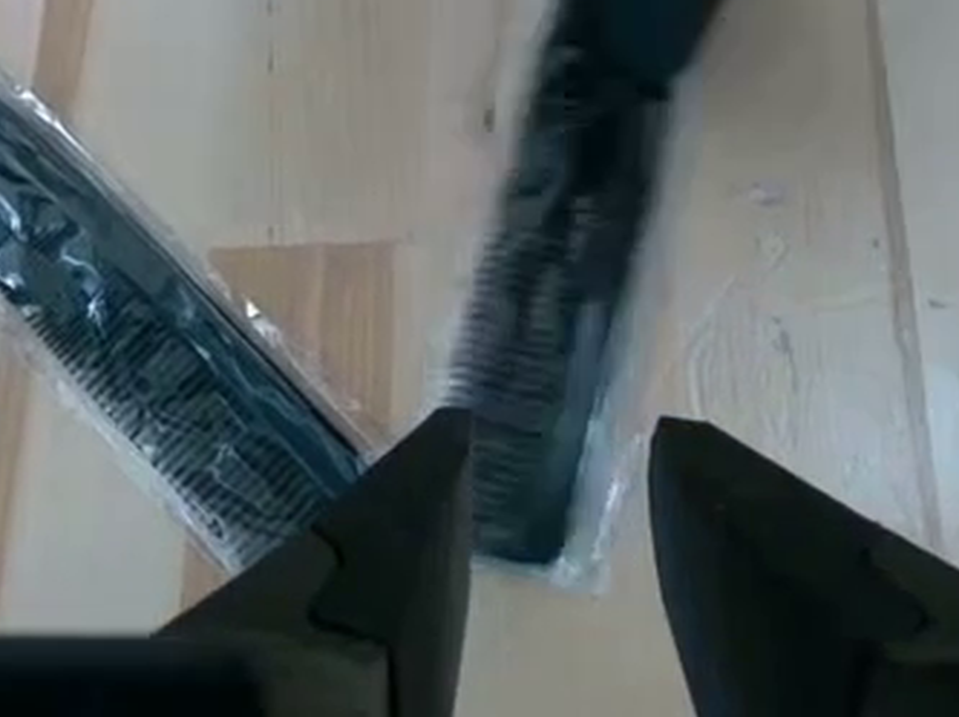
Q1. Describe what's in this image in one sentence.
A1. Two black combs in clear plastic wrappers are on a pale wooden surface, with dark gripper fingers in the foreground.

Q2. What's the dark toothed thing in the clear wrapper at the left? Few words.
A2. a black comb

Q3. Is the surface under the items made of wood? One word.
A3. Yes

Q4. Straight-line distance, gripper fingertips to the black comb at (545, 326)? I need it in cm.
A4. 6.5 centimetres

